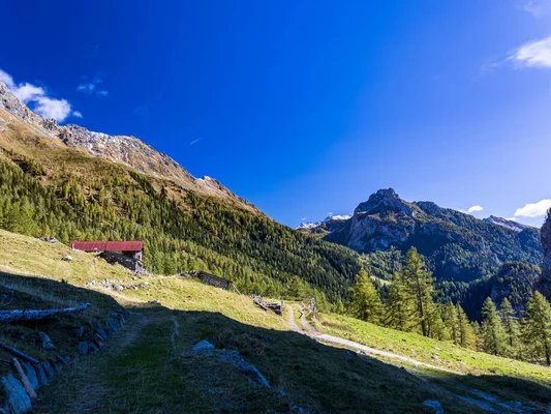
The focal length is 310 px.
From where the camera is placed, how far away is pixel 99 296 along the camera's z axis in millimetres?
25348

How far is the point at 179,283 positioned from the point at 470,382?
37.1 m

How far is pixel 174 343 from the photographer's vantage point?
53.5 feet

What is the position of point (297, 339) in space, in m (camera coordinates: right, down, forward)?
(1.63, 10.17, 23.61)

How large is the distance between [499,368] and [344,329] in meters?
17.7

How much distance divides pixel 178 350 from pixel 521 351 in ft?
289

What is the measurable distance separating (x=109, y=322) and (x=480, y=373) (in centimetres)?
3363

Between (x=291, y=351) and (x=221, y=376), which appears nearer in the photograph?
(x=221, y=376)

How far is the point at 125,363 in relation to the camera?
494 inches

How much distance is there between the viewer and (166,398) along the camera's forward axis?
8.74 m

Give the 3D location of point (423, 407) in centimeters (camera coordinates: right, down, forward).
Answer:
(617, 839, 1305)

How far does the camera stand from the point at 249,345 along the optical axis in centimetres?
1663

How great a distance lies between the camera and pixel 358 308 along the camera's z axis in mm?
69082

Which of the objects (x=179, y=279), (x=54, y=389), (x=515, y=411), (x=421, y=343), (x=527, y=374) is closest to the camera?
(x=54, y=389)

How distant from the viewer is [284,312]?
2017 inches

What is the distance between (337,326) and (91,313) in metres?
35.8

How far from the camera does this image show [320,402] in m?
11.6

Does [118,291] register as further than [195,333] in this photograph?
Yes

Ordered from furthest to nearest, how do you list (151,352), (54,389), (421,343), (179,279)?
(179,279) → (421,343) → (151,352) → (54,389)

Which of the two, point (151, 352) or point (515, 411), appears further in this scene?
point (515, 411)

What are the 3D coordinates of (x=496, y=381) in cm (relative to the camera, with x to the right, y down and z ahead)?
(1676, 1326, 2378)

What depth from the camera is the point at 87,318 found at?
16390 mm

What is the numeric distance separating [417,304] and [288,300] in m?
26.2
